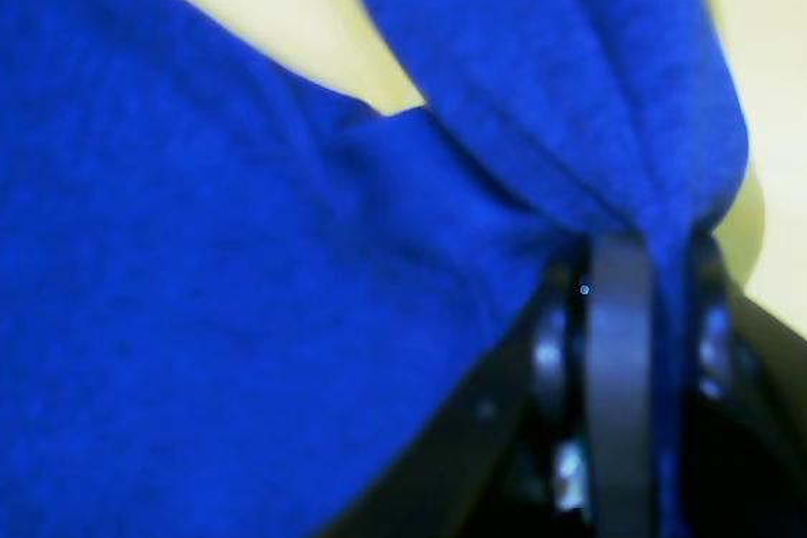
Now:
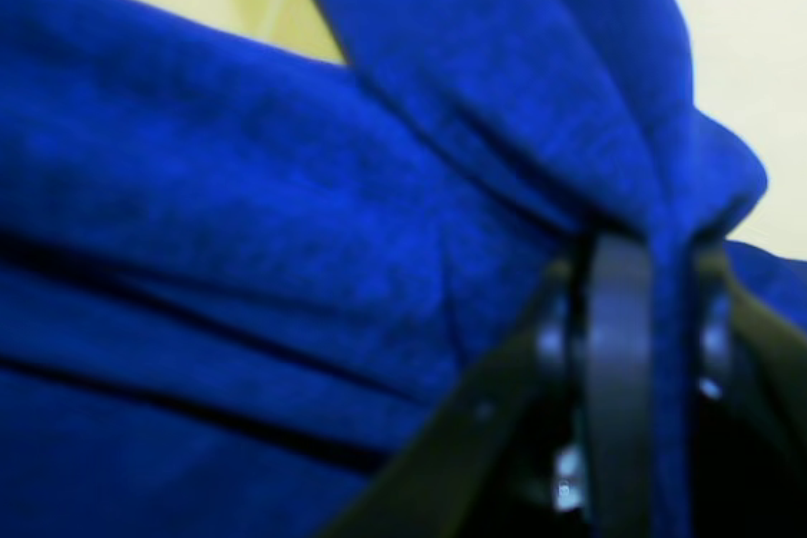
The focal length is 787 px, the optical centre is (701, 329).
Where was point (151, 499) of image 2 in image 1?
out of view
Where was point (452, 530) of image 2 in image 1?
on the gripper
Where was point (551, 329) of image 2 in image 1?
on the gripper
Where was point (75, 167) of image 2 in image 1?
out of view
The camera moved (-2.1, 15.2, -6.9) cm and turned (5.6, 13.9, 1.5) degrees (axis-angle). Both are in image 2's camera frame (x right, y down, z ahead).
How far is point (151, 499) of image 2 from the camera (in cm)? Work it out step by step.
Match in image 1: out of view, so can't triangulate
Depth by eye ≈ 16.6 cm
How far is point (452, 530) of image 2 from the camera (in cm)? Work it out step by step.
Match in image 1: it moves with the camera, so can't triangulate
Depth by eye ≈ 6.9 cm
